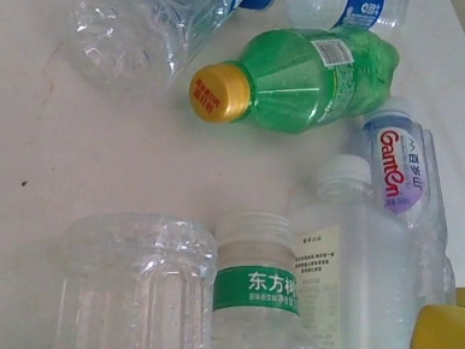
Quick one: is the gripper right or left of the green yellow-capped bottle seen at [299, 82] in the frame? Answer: left
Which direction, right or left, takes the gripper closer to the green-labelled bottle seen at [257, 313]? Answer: right
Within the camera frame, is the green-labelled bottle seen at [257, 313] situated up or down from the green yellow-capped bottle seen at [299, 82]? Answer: down
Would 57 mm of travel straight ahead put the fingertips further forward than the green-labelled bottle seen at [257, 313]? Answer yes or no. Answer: no
